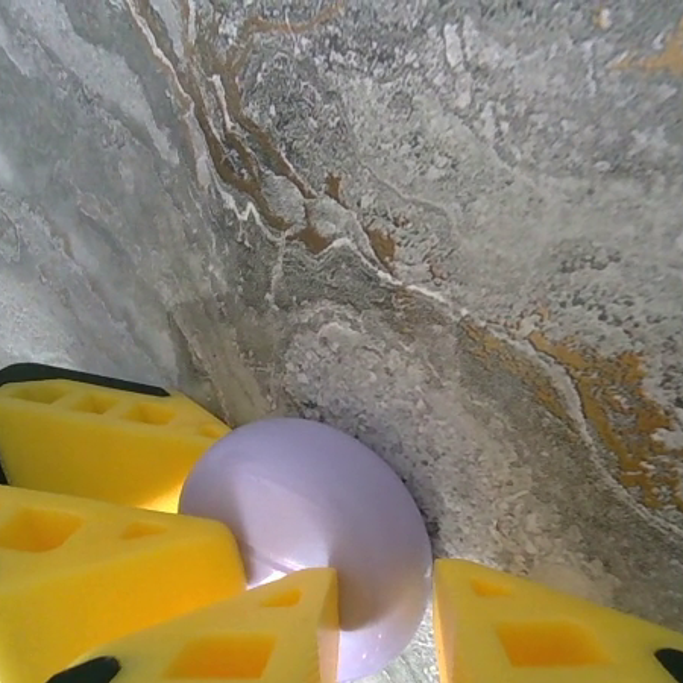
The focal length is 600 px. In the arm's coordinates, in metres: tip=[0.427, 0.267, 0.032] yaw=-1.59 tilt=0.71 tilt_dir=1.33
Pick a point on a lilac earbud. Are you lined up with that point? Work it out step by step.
Lilac earbud: pixel (305, 497)
Going straight down, the gripper lands at: (390, 585)
Gap right in the image ≈ -0.015 m
Gap up in the image ≈ 0.013 m
Image right, in the arm's axes = (cos(yaw), sin(yaw)) = (cos(-1.59), sin(-1.59)) = (-0.019, -1.000)
Image up, in the arm's axes = (-sin(yaw), cos(yaw)) = (1.000, -0.019)
Move = gap right · image right + gap up · image up = -0.015 · (-0.019, -1.000) + 0.013 · (1.000, -0.019) = (0.013, 0.015) m
New position = tip + move = (0.427, 0.267) + (0.013, 0.015) = (0.440, 0.282) m
Distance to move = √(0.013² + 0.015²) = 0.01985 m
Lined up (within 0.02 m)? 0.01985 < 0.02, so yes
